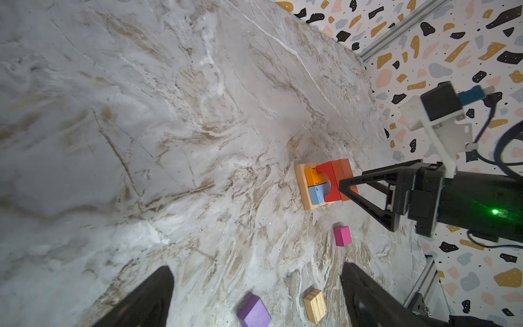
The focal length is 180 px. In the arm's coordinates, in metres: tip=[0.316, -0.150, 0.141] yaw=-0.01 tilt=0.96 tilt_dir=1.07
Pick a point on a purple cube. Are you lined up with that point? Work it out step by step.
Purple cube: at (254, 311)
Spot straight below the gripper: (186, 259)
Error right in the image ≈ 0.080 m
Error up in the image ≈ -0.054 m
Image right, in the arm's axes = (cos(yaw), sin(yaw)) = (cos(-0.01), sin(-0.01)) = (1.000, -0.010)
Image up, in the arm's axes = (-sin(yaw), cos(yaw)) = (0.010, 1.000)
Move = error right × image right + error up × image up = 0.080 × (1.000, -0.010) + (-0.054) × (0.010, 1.000) = (0.079, -0.055) m
Target = tip + move = (0.316, -0.150) + (0.079, -0.055) = (0.395, -0.205) m
Length of the move = √(0.079² + (-0.055)²) = 0.096 m
Lined up (within 0.02 m)? 0.096 ≥ 0.02, so no
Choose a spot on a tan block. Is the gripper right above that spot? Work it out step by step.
Tan block: at (315, 305)
Spot straight below the gripper: (186, 259)
Error right in the image ≈ 0.188 m
Error up in the image ≈ -0.065 m
Image right, in the arm's axes = (cos(yaw), sin(yaw)) = (cos(-0.01), sin(-0.01)) = (1.000, -0.010)
Image up, in the arm's axes = (-sin(yaw), cos(yaw)) = (0.010, 1.000)
Move = error right × image right + error up × image up = 0.188 × (1.000, -0.010) + (-0.065) × (0.010, 1.000) = (0.187, -0.067) m
Target = tip + move = (0.316, -0.150) + (0.187, -0.067) = (0.503, -0.217) m
Length of the move = √(0.187² + (-0.067)²) = 0.199 m
Lined up (within 0.02 m)? 0.199 ≥ 0.02, so no
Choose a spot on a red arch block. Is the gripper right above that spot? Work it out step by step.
Red arch block: at (328, 181)
Spot straight below the gripper: (186, 259)
Error right in the image ≈ 0.199 m
Error up in the image ≈ 0.103 m
Image right, in the arm's axes = (cos(yaw), sin(yaw)) = (cos(-0.01), sin(-0.01)) = (1.000, -0.010)
Image up, in the arm's axes = (-sin(yaw), cos(yaw)) = (0.010, 1.000)
Move = error right × image right + error up × image up = 0.199 × (1.000, -0.010) + 0.103 × (0.010, 1.000) = (0.200, 0.101) m
Target = tip + move = (0.316, -0.150) + (0.200, 0.101) = (0.516, -0.049) m
Length of the move = √(0.200² + 0.101²) = 0.224 m
Lined up (within 0.02 m)? 0.224 ≥ 0.02, so no
